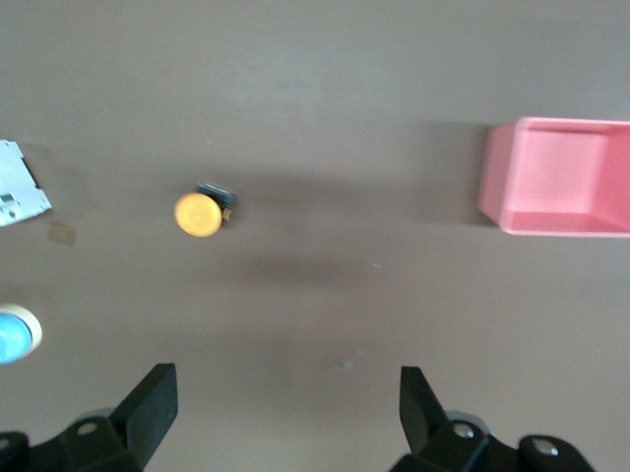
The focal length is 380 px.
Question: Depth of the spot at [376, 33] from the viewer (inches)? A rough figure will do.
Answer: 15in.

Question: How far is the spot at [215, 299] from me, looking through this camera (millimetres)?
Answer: It's about 449mm away.

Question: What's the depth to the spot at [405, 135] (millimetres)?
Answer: I'd estimate 409mm.

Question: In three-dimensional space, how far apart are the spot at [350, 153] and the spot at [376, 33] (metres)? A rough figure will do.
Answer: 0.12m or so.

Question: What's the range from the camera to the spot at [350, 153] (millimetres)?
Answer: About 411mm.

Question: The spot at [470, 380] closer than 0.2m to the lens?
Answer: no

